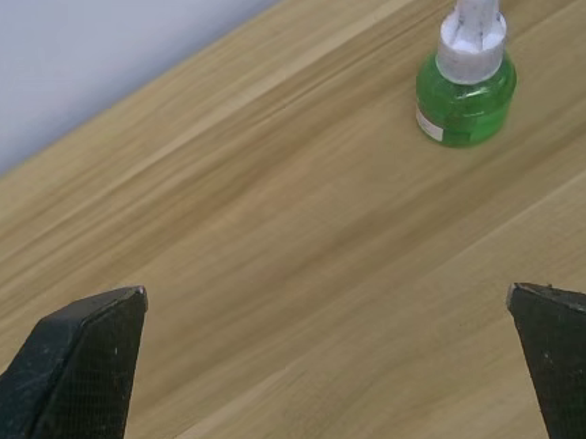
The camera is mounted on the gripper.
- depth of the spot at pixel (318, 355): 0.234m
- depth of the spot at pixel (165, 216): 0.291m
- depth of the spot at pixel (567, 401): 0.080m
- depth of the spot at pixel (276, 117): 0.305m
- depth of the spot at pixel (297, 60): 0.320m
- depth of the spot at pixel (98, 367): 0.074m
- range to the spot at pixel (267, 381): 0.233m
